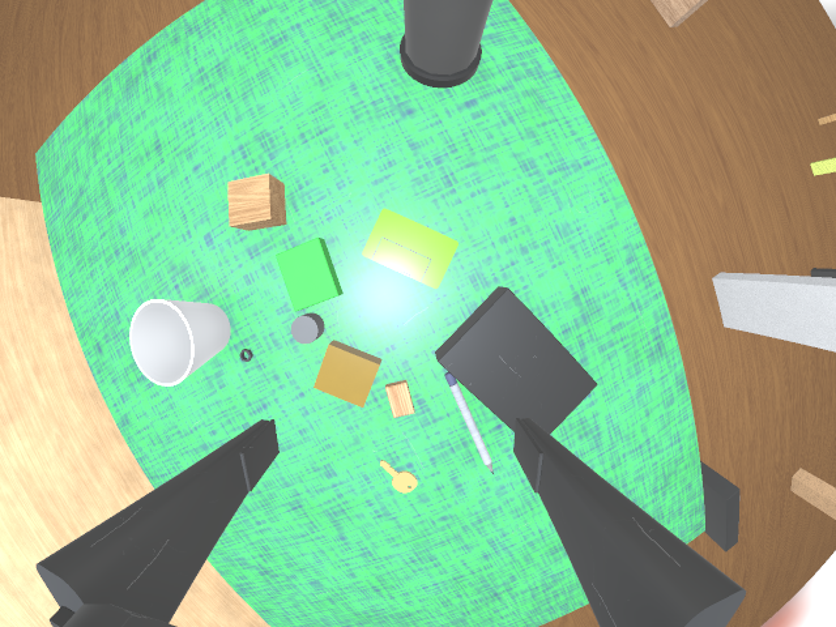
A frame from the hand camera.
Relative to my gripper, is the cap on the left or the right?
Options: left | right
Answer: left
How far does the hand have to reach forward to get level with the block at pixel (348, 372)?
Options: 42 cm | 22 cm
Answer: 22 cm
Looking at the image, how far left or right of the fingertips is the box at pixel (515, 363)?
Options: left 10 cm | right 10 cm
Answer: right 10 cm
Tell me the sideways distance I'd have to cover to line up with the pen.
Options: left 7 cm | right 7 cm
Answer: right 7 cm
